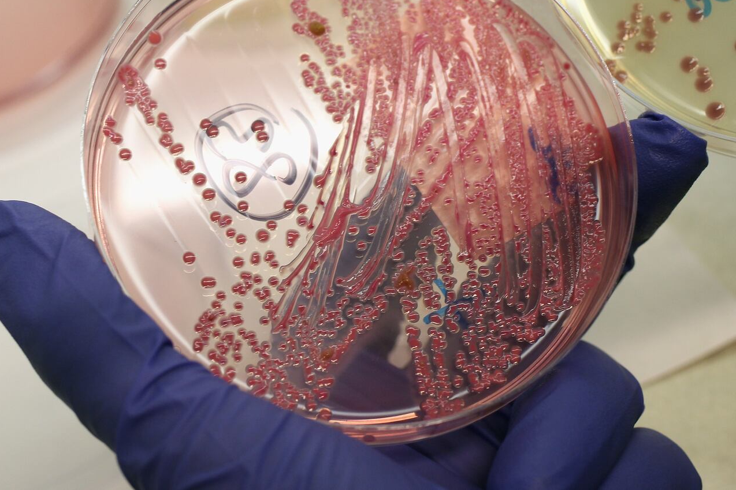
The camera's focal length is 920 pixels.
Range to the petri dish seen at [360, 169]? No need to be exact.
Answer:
The petri dish seen at [360, 169] sits about 15 centimeters away.
